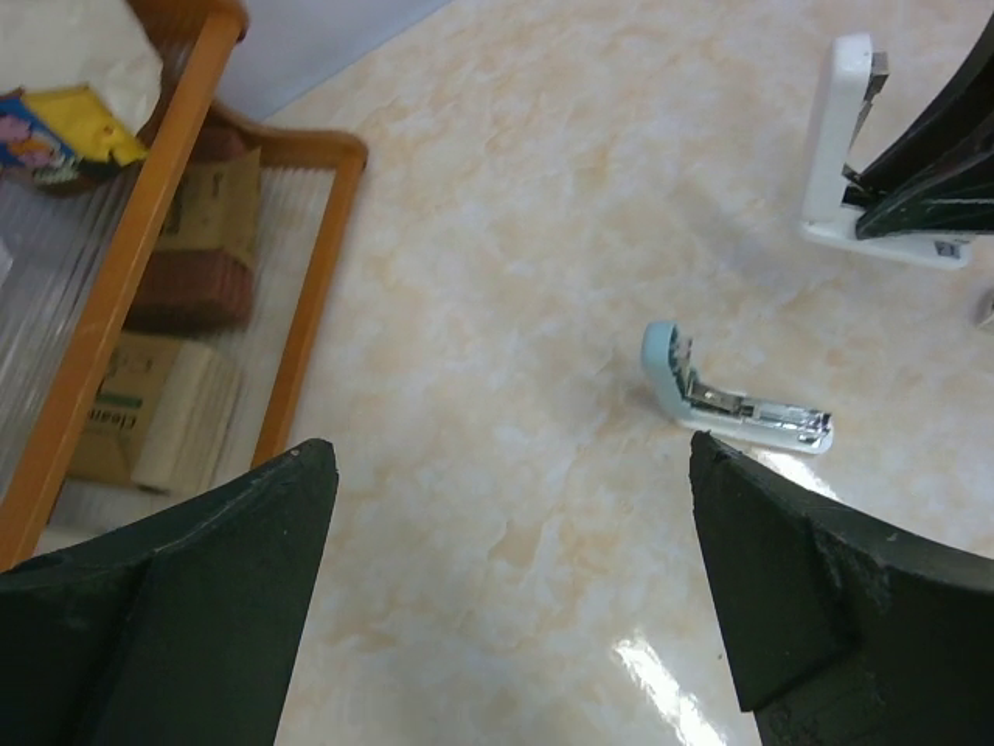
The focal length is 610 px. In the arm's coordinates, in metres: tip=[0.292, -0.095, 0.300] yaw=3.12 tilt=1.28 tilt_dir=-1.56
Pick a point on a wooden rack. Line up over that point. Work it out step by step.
Wooden rack: at (208, 27)
Where the gripper would land: (569, 568)
Error right in the picture ~ -0.212 m
Error up in the picture ~ 0.322 m
Picture right, in the arm's axes = (cos(yaw), sin(yaw)) = (cos(3.12), sin(3.12)) = (-1.000, 0.022)
Picture up, in the arm's axes = (-sin(yaw), cos(yaw)) = (-0.022, -1.000)
Move = error right * picture right + error up * picture up = -0.212 * (-1.000, 0.022) + 0.322 * (-0.022, -1.000) = (0.205, -0.327) m
Target = tip + move = (0.292, -0.095) + (0.205, -0.327) = (0.497, -0.422) m
Distance to move = sqrt(0.205**2 + (-0.327)**2) = 0.386 m
Lined up to begin with (within 0.02 m)? 0.386 >= 0.02, so no
